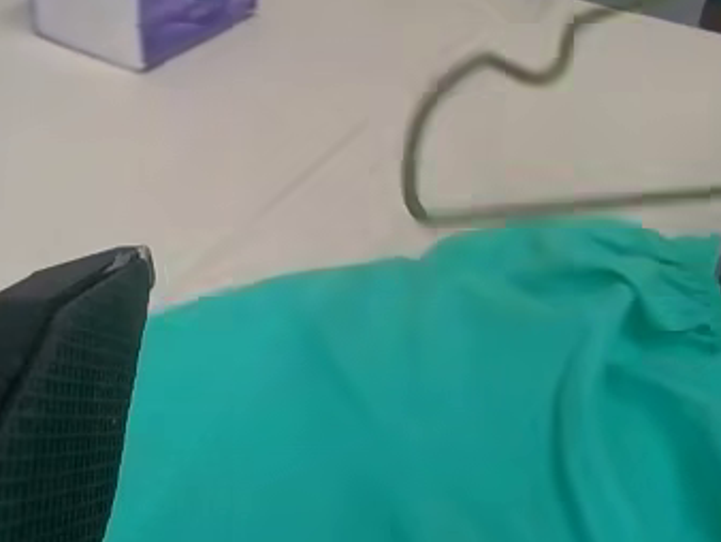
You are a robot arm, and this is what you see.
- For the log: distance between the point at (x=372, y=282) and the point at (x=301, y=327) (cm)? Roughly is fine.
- approx. 4 cm
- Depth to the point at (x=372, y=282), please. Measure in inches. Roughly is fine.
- approx. 14 in
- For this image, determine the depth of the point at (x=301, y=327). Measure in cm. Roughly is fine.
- approx. 33 cm
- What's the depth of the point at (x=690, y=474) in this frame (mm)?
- approx. 276 mm
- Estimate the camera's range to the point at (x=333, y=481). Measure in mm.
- approx. 275 mm
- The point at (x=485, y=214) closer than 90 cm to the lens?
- yep
